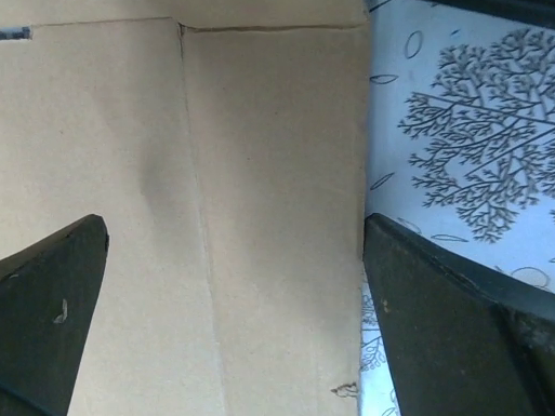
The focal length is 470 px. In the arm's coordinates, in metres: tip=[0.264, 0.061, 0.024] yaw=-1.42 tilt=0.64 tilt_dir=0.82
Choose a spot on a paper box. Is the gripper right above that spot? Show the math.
Paper box: at (166, 117)
Spot straight below the gripper: (252, 203)
Gap right in the image ≈ -0.031 m
Gap up in the image ≈ 0.028 m
Image right, in the arm's axes = (cos(yaw), sin(yaw)) = (cos(-1.42), sin(-1.42)) = (0.150, -0.989)
Image up, in the arm's axes = (-sin(yaw), cos(yaw)) = (0.989, 0.150)
Move = gap right × image right + gap up × image up = -0.031 × (0.150, -0.989) + 0.028 × (0.989, 0.150) = (0.023, 0.035) m
New position = tip + move = (0.264, 0.061) + (0.023, 0.035) = (0.287, 0.096) m
Distance to move = √(0.023² + 0.035²) = 0.042 m
Lined up (within 0.02 m)? 0.042 ≥ 0.02, so no
